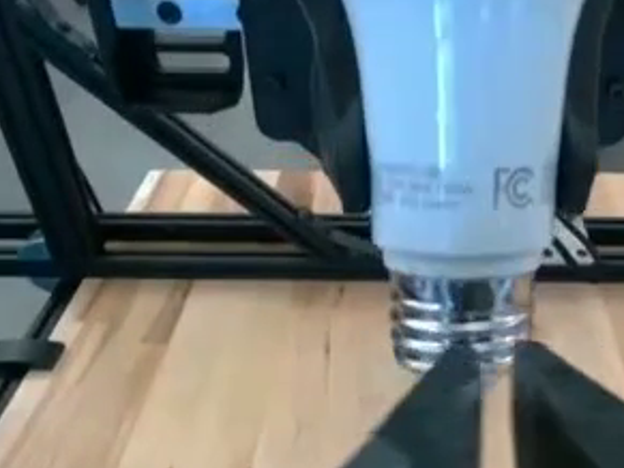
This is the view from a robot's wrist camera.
Of point (498, 76) and point (331, 237), is the latter farther from the camera? Yes or no? yes
Taking depth into account, what's the distance between point (209, 325) and point (498, 76)? Roughly is fine. Answer in a sentence. The vector from point (209, 325) to point (498, 76) has a length of 0.51 metres.
Checking: how far is point (582, 288) from my camera right now? Roughly is fine. Answer in a sentence. The photo places point (582, 288) at a depth of 0.58 metres.
In this picture, how far from the camera is point (350, 265)? Roughly is fine. Answer in a sentence. Relative to the camera, point (350, 265) sits at a depth of 0.61 metres.
